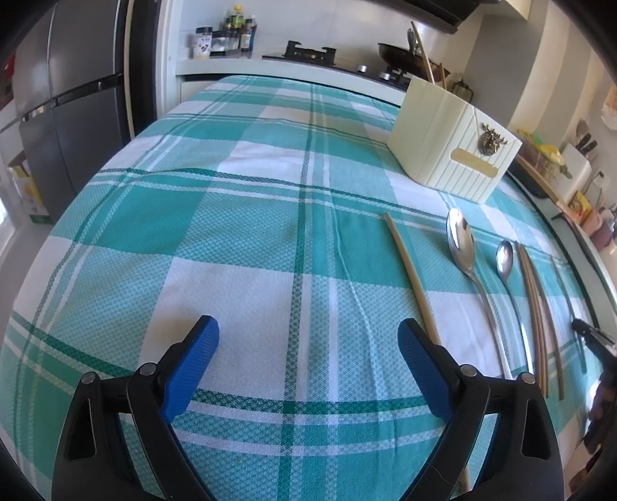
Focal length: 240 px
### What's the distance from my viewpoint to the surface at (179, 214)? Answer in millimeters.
158 mm or so.

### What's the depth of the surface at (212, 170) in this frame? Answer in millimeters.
Around 201 mm.

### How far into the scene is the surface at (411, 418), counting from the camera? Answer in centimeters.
Roughly 9.8 cm.

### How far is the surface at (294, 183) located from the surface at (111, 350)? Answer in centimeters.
They're about 19.2 cm apart.

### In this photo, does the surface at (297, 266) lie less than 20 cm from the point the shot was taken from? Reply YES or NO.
YES

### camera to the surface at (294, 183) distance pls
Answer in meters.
I'd estimate 0.210 m.

